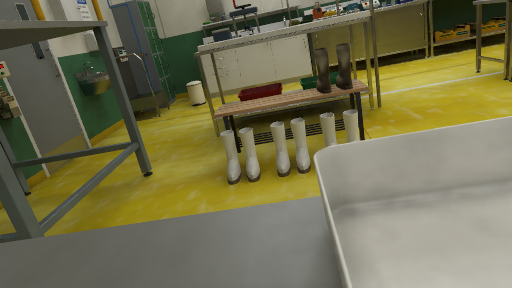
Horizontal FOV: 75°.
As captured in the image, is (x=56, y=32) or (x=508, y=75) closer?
(x=56, y=32)

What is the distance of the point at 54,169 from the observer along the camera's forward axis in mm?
3645

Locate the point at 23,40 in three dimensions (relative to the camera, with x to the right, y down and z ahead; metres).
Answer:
(-1.616, -0.720, 2.339)

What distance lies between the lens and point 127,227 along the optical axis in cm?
45.3

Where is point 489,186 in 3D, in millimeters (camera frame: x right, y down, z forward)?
(252, 46, 363)

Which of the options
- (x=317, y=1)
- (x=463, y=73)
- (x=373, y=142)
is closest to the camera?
(x=373, y=142)

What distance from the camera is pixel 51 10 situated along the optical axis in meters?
4.005

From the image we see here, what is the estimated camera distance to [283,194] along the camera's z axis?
7.073 feet

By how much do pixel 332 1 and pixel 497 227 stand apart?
6.183 meters

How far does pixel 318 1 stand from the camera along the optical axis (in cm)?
584.4

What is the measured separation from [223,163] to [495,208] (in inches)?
102.32

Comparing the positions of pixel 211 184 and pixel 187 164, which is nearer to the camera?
pixel 211 184

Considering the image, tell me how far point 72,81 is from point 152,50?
71.72 inches

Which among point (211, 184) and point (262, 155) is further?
point (262, 155)

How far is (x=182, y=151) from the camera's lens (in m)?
3.418

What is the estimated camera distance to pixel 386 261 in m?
0.294

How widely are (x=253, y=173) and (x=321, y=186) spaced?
213.2cm

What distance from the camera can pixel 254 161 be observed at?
250.0 centimetres

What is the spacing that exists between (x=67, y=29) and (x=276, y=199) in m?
1.778

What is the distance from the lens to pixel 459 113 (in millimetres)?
2862

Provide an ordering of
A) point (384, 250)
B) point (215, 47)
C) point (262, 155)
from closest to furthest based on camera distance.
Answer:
point (384, 250) → point (262, 155) → point (215, 47)

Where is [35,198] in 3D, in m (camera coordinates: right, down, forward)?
(-1.965, 0.486, 2.999)

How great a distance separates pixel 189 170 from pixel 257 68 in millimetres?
3191
